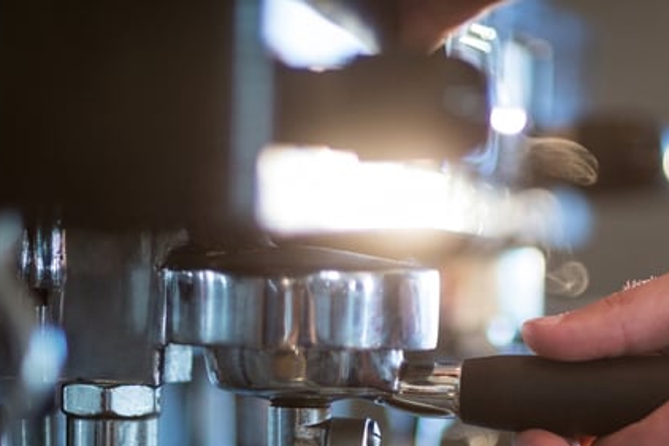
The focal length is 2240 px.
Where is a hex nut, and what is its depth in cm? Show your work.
Location: (110, 400)
Edges: (62, 399), (159, 402)
Apparent size = sqrt((159 - 62)^2 + (402 - 399)^2) = 97 px
Actual size ≈ 2.7 cm
Distance from the camera = focal length * actual size / apparent size = 2240 * 2.7 / 97 = 62.4 cm
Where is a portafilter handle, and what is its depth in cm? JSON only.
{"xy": [585, 389], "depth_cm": 63.1}
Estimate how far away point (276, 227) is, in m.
0.647
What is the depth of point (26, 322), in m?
0.638
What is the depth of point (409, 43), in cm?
68.8
